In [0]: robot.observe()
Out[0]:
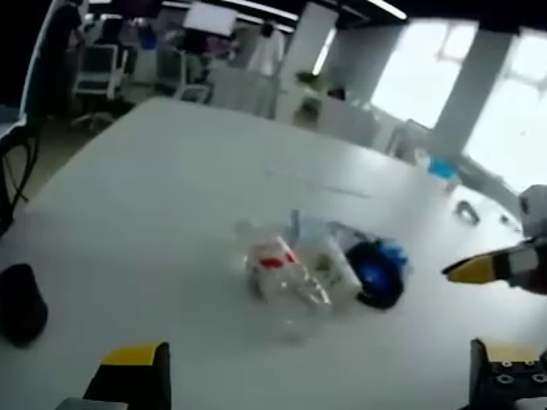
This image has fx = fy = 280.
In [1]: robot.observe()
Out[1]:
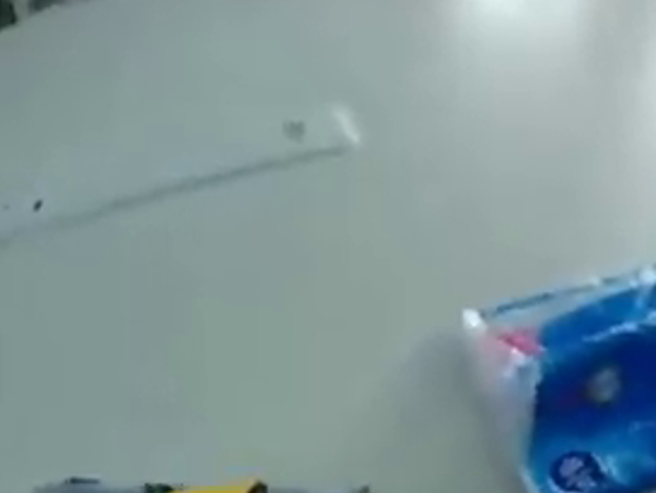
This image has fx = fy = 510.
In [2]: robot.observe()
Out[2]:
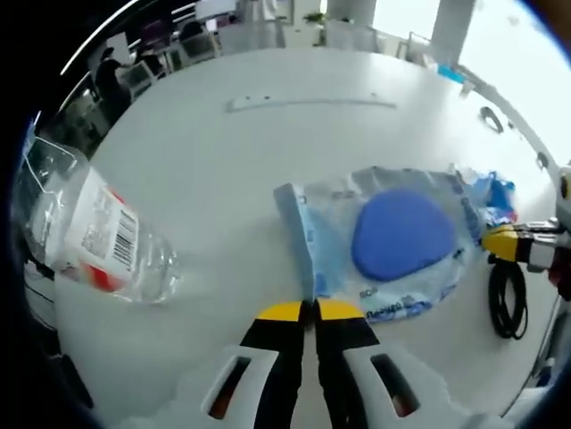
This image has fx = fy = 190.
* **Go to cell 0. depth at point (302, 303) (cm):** 33.5
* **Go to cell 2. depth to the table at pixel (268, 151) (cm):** 19.8
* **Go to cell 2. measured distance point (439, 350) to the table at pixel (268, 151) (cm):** 26.3
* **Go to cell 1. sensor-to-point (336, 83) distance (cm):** 41.5
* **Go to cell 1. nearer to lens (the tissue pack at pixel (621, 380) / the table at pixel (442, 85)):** tissue pack
